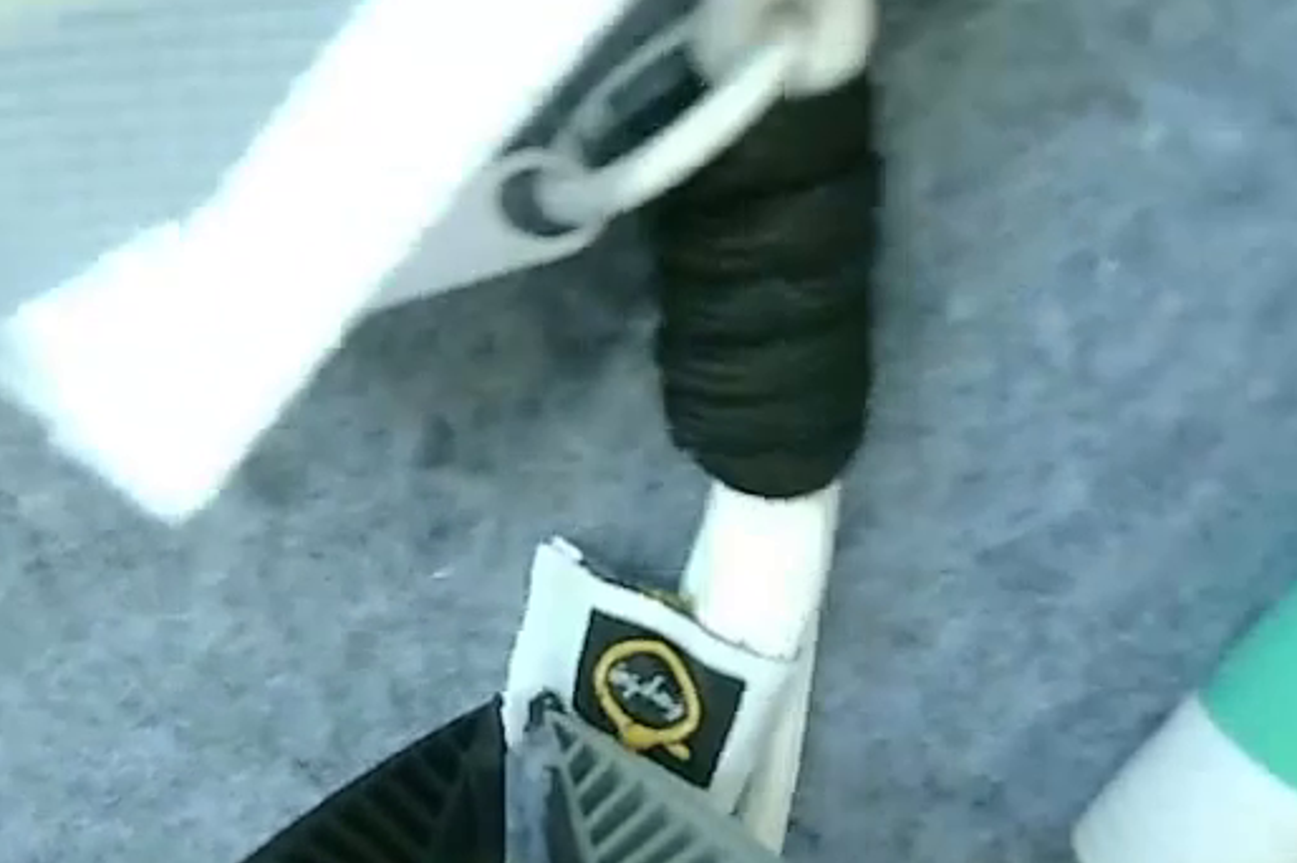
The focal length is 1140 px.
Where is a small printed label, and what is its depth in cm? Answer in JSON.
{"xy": [647, 690], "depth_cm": 11.7}
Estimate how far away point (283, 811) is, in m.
0.14
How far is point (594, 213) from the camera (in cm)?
9.0
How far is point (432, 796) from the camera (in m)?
0.12
